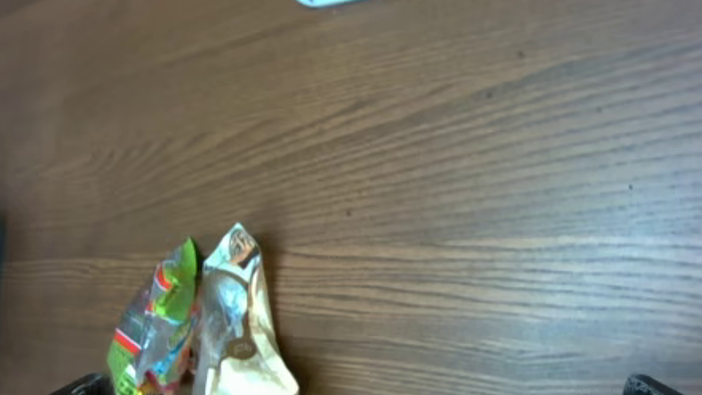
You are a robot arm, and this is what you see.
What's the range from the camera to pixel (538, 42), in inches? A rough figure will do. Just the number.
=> 14
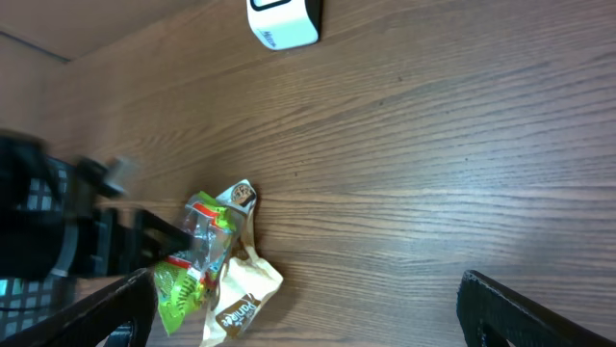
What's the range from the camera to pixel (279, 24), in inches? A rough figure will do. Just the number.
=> 16
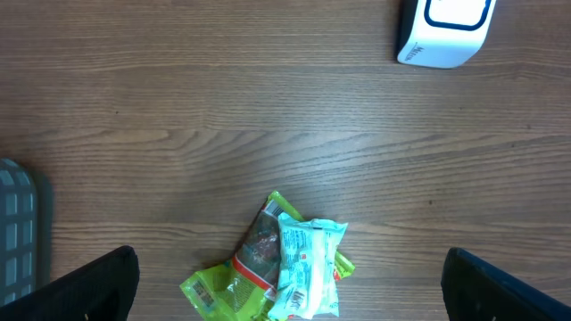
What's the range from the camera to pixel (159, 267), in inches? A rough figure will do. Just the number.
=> 15
